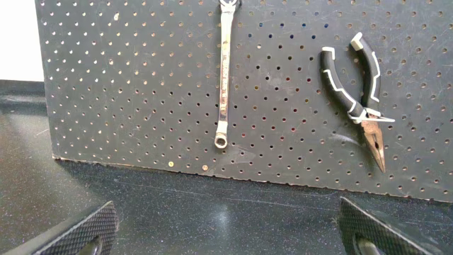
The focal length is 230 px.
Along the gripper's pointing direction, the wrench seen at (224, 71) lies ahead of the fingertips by 22.5 cm.
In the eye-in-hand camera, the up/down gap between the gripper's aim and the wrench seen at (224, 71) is 0.8 cm up.
